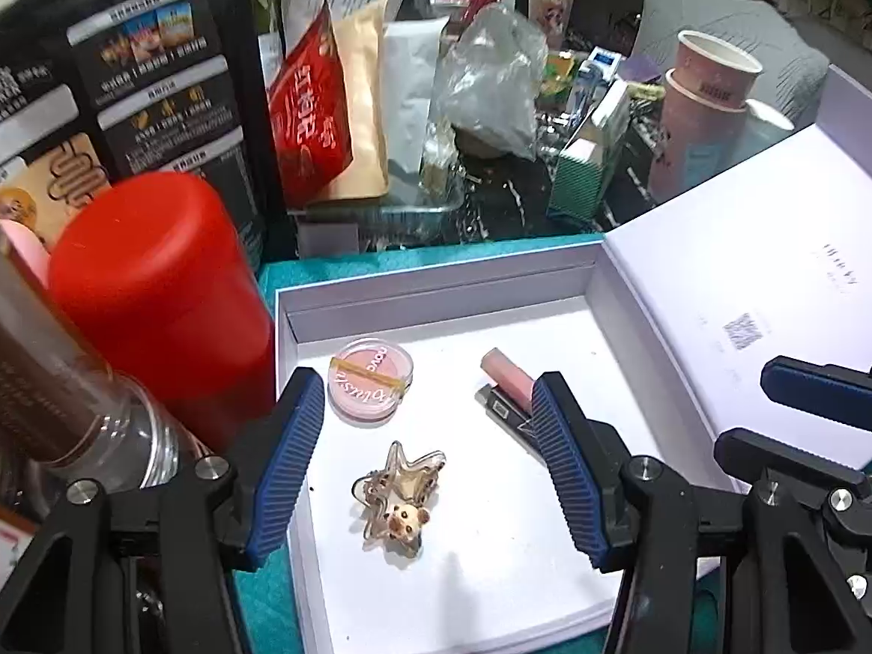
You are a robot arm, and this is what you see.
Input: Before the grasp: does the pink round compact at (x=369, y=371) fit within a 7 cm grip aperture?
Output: yes
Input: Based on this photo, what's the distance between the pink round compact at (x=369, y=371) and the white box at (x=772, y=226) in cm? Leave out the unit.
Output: 28.4
